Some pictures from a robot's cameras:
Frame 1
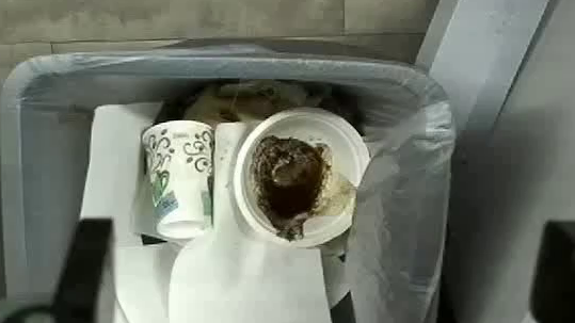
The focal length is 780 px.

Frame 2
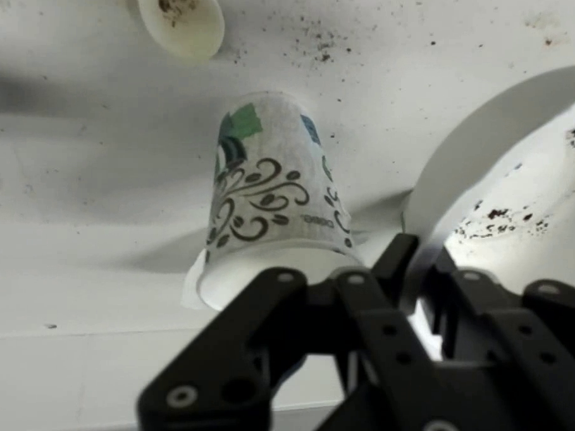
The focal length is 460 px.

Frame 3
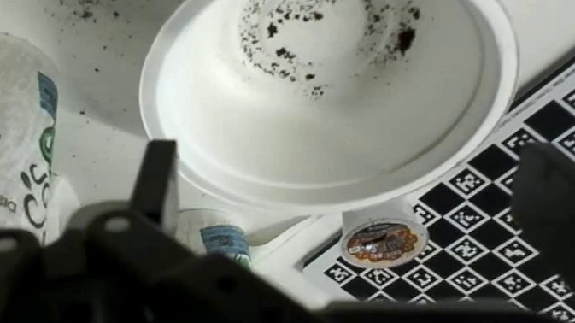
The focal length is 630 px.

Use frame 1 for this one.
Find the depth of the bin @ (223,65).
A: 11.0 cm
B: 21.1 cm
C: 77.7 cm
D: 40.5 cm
C
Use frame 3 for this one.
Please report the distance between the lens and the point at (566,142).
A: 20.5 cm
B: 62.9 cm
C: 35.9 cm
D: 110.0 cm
C
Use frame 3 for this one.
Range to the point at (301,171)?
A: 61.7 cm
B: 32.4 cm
B
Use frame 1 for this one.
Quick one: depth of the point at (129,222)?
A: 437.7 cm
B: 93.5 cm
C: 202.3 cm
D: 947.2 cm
B
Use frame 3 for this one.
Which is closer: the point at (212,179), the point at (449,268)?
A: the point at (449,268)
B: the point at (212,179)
B
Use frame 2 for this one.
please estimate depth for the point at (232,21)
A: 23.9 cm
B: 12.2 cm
A
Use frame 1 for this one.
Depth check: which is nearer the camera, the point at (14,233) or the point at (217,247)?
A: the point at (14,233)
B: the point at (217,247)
A
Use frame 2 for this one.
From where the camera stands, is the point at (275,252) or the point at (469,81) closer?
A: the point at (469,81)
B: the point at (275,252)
B
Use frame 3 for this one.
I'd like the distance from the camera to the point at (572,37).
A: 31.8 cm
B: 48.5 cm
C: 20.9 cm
A
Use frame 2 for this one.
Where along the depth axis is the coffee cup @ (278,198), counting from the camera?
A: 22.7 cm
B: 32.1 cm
A
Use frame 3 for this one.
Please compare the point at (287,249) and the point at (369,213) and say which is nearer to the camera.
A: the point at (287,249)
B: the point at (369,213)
B
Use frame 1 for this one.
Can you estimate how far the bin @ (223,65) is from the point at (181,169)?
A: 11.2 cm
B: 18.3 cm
B
